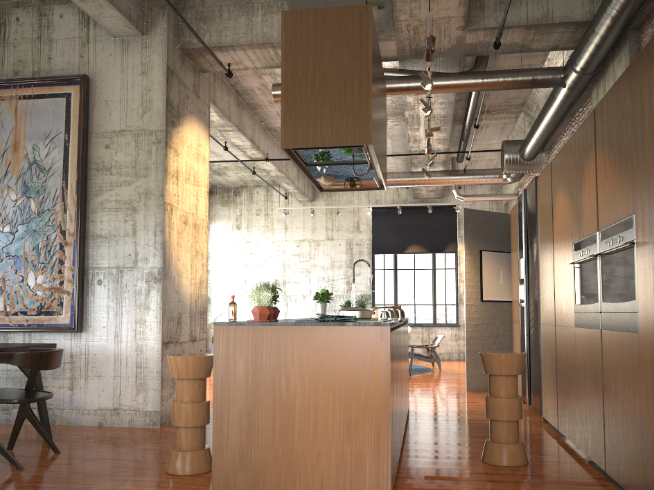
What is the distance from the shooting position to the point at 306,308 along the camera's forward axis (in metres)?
18.2

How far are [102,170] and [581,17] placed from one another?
5.89 m

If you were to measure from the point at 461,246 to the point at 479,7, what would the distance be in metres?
10.9

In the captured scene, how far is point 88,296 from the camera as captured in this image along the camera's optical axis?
24.1 ft

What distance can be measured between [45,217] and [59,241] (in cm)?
35

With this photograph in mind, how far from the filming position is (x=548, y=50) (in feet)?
26.0

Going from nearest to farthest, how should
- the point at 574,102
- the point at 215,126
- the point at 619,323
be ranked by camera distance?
the point at 619,323 < the point at 574,102 < the point at 215,126

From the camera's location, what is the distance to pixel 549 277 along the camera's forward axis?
22.7 ft

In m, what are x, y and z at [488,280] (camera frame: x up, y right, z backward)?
(-0.62, 2.80, -10.65)

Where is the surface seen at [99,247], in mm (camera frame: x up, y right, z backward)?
(-31, -2726, -7384)

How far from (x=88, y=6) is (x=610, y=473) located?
684 cm

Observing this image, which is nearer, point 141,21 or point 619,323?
point 619,323

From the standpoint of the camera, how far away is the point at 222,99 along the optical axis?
10419 mm

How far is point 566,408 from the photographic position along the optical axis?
6.08m

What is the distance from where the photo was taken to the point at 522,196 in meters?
8.54

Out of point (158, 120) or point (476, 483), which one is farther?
point (158, 120)

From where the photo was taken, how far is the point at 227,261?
18.8m

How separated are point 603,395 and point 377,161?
8.47 ft

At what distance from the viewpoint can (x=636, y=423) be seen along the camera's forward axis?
4039 mm

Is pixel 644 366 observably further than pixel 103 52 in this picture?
No

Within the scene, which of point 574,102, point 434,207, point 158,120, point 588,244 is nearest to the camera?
point 588,244

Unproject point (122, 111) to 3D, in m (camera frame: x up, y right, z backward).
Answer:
(1.62, -2.48, -7.53)

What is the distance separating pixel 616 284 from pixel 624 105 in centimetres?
128
